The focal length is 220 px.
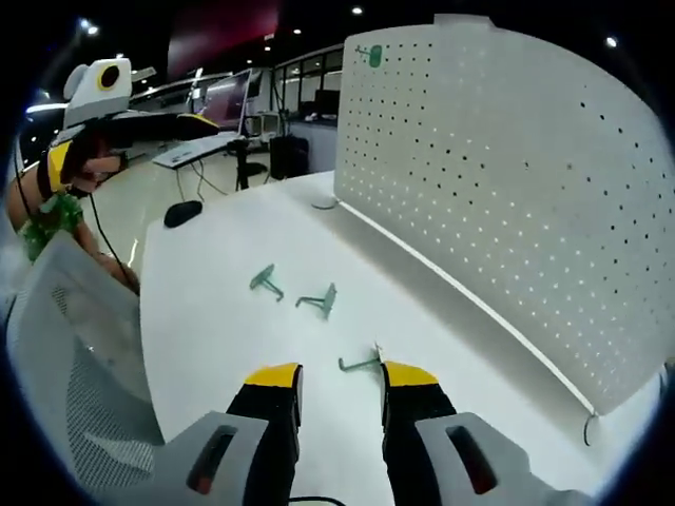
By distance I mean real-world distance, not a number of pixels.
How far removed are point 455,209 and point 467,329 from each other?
0.160 m

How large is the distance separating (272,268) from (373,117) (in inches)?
11.36

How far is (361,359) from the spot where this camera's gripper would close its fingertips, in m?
0.100

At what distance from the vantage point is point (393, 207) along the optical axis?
0.358 m

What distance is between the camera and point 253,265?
31.2cm

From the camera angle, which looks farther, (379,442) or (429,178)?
(429,178)

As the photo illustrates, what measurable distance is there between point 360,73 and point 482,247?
34.6 centimetres

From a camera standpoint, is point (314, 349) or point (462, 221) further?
point (462, 221)

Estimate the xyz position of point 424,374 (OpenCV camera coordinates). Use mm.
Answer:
(36, 49, 82)

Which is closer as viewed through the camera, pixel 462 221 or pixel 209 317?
pixel 209 317

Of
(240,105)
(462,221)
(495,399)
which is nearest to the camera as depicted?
(495,399)

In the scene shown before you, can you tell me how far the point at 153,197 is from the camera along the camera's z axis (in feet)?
7.718

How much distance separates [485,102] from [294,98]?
5.868 meters

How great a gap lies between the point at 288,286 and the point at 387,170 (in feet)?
0.780

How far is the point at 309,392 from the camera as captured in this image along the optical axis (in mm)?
182

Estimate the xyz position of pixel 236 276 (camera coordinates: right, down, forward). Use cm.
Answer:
(-14.7, 2.2, 29.0)

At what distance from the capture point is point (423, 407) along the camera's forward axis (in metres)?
0.062

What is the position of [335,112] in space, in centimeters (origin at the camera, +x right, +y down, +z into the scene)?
(-6.5, -196.8, 247.5)

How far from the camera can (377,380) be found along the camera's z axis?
0.648 feet

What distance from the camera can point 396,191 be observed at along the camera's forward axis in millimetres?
342

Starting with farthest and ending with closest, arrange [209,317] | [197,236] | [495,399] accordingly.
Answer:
[197,236], [209,317], [495,399]

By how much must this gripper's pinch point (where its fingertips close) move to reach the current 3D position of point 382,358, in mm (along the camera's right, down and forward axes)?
(32, 46, 85)

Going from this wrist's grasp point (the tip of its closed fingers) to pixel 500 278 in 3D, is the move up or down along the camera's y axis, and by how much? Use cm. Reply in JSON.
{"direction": "up", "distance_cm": 3.2}

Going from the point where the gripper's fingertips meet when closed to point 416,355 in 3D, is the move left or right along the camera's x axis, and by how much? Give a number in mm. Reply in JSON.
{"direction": "right", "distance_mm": 71}

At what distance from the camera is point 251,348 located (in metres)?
0.212

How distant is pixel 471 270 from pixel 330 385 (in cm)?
23.7

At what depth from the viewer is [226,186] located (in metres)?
2.448
